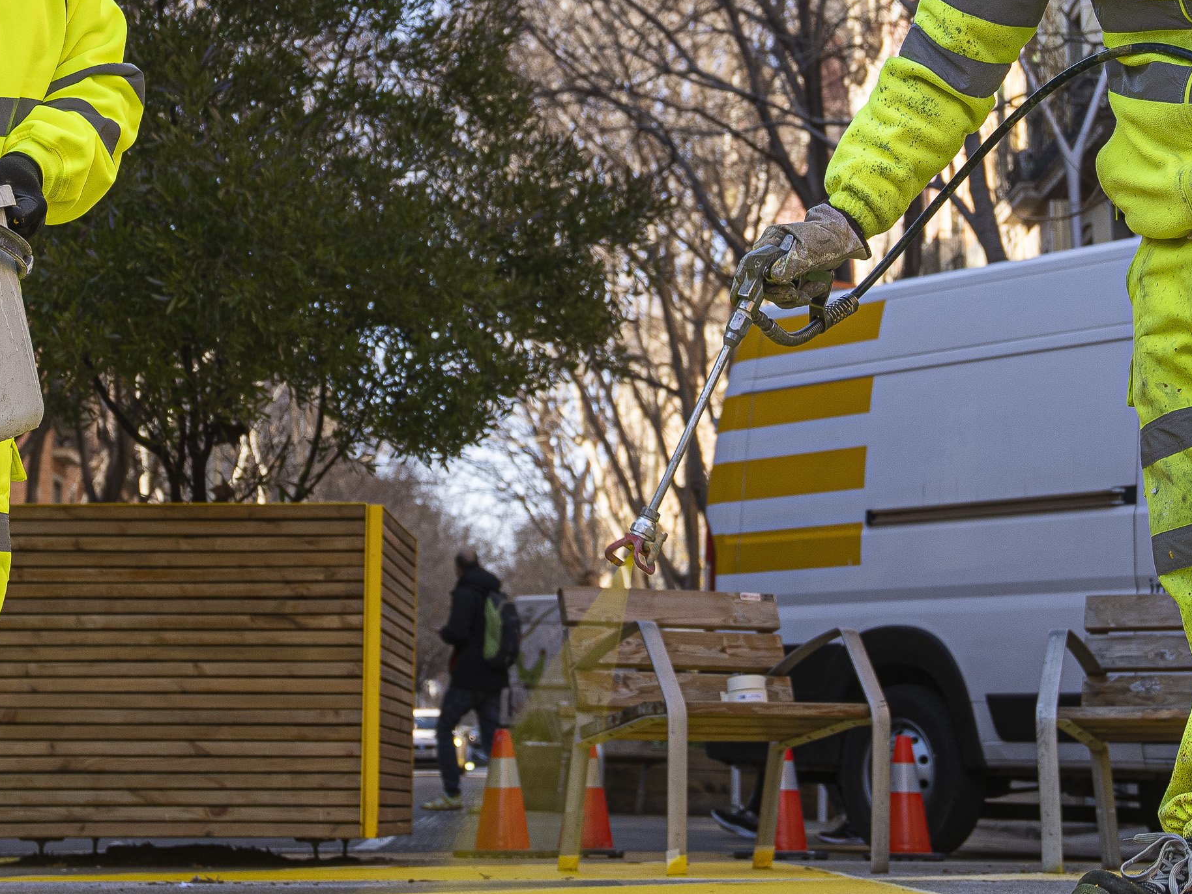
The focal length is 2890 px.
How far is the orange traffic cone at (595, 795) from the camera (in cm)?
1085.9
